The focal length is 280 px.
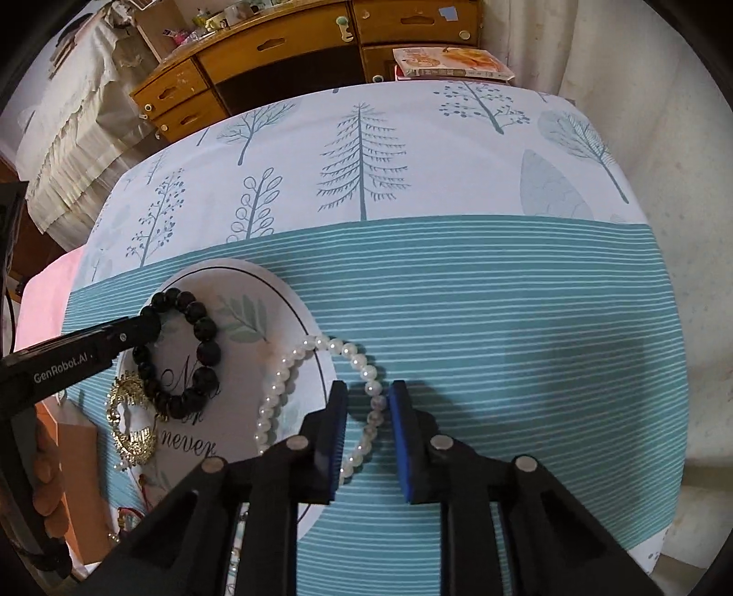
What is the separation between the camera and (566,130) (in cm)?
16.6

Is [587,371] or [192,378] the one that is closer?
[587,371]

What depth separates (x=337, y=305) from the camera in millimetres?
149

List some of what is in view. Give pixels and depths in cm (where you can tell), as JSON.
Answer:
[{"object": "lace-trimmed bed cover", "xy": [87, 114]}, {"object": "tree-print cloth", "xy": [412, 160], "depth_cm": 17.3}, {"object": "wooden desk", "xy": [284, 50]}]

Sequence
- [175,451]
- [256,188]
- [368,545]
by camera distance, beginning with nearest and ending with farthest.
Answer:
[368,545] < [175,451] < [256,188]

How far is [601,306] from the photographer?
12.2 cm

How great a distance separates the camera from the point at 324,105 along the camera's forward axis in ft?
0.709

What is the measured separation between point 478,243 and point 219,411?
0.178 m

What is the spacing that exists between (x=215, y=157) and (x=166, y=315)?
0.169 m

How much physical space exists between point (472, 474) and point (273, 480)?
0.052 meters

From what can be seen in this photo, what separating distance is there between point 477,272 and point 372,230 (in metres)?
0.065

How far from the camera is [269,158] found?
0.655 ft

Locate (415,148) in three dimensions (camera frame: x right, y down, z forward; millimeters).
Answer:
(35, -122, 177)

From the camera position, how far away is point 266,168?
19.6 centimetres

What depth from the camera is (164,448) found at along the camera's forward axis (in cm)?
13.8

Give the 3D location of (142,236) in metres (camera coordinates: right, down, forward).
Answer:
(-0.228, -0.080, 0.207)

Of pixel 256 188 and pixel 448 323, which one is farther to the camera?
pixel 256 188

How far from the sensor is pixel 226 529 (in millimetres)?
48
